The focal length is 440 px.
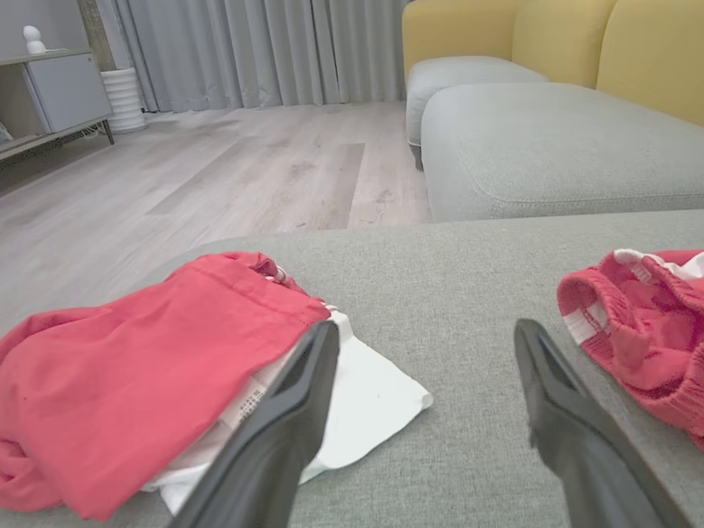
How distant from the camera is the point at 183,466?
0.21 meters

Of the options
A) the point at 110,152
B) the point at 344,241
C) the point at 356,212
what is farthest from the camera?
the point at 110,152

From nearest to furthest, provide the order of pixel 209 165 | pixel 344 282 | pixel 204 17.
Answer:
pixel 344 282, pixel 209 165, pixel 204 17

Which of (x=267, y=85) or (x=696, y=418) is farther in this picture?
(x=267, y=85)

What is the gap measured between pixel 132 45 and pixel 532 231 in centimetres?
391.4

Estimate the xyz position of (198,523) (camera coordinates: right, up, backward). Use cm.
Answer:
(-2.2, -3.7, -6.3)

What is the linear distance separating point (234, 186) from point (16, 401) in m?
1.72

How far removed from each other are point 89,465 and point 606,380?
254 millimetres

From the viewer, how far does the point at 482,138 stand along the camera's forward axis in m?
0.84

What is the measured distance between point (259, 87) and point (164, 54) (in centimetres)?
68.7

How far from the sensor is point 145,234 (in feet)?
5.02

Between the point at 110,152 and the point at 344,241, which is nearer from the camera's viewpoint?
the point at 344,241

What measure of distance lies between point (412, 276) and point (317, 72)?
350.4 centimetres

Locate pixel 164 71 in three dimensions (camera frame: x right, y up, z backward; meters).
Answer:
(-1.361, 1.417, -3.613)

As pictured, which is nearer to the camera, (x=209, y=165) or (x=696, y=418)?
(x=696, y=418)

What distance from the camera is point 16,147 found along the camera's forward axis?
2109 millimetres

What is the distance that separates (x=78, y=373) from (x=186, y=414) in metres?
0.07

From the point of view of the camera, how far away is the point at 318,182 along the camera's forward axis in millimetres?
1840

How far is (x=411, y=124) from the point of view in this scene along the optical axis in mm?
1848

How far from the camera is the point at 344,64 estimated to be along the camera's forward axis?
3.48 meters

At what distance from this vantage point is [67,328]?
323mm

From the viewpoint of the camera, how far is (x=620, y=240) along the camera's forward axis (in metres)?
0.36

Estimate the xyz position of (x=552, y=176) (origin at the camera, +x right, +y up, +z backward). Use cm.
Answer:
(29.4, 13.1, -62.1)
